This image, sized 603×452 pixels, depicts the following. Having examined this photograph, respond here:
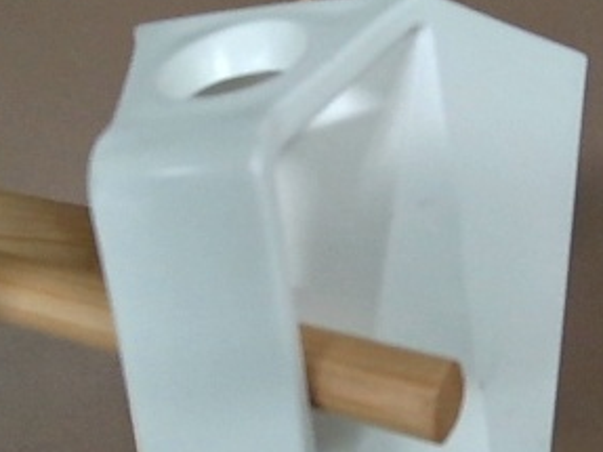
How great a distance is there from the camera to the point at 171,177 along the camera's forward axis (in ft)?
0.30

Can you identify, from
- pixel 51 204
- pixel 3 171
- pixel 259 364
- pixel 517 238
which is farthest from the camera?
pixel 3 171

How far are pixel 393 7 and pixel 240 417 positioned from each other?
0.180ft

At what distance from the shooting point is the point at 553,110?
0.12 m

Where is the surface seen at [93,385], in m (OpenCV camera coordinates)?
(-0.094, 0.073, 0.387)

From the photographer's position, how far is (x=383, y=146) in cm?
10.7

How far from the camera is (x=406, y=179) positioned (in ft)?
0.36

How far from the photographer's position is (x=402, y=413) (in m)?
0.09

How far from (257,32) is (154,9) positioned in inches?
11.67

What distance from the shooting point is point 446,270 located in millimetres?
113

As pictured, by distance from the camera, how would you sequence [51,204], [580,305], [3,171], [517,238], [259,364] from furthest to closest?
[3,171] → [580,305] → [51,204] → [517,238] → [259,364]

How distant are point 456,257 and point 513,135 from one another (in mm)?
21

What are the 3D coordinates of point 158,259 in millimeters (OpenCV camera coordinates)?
(-16, 4, 95)

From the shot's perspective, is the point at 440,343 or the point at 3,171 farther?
the point at 3,171

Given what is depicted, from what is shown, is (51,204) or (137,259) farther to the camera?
(51,204)

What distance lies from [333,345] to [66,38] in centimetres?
33.8

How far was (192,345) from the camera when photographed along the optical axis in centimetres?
9.7

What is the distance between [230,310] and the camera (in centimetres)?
9.4

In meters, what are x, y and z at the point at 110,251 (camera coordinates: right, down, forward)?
(-0.021, 0.003, 0.097)

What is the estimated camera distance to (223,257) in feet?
0.30

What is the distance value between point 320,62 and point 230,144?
17 millimetres

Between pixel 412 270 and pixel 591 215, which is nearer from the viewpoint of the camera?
pixel 412 270
